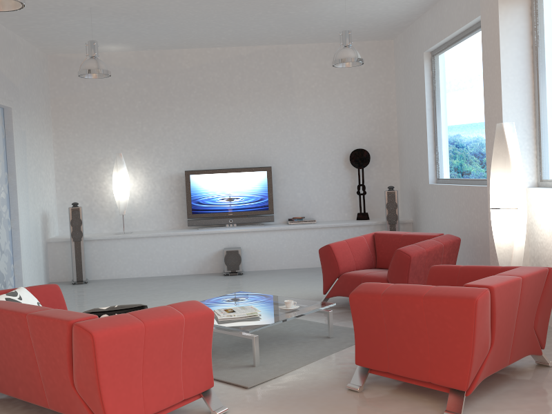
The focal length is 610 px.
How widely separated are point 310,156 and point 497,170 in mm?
4809

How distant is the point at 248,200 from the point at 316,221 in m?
1.12

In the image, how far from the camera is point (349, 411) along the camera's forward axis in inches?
146

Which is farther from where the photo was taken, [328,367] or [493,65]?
[493,65]

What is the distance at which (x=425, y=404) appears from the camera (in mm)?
3763

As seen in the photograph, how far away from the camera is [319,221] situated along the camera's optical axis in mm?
9910

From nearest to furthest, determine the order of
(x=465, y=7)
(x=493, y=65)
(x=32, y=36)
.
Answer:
(x=493, y=65) < (x=465, y=7) < (x=32, y=36)

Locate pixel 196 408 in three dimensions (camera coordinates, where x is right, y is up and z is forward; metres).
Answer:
(-0.50, -1.26, 3.85)

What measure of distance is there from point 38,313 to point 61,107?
6.85 m

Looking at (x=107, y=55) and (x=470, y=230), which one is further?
(x=107, y=55)

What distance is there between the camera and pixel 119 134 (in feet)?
31.5

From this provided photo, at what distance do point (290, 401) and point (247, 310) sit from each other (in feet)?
4.27

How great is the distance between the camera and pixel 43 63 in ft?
30.4

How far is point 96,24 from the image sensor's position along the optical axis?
25.7 feet

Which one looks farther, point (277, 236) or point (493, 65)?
point (277, 236)

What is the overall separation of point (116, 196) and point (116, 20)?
110 inches

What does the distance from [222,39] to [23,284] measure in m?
4.48

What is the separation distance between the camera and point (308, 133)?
983 cm

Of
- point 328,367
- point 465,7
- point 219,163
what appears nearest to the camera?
point 328,367

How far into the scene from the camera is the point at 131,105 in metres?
9.61

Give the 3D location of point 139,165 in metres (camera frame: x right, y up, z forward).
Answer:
(-2.18, 0.65, 9.67)

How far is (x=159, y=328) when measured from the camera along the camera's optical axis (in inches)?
134

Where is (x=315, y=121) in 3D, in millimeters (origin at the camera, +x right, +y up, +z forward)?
(636, 1370, 9830)
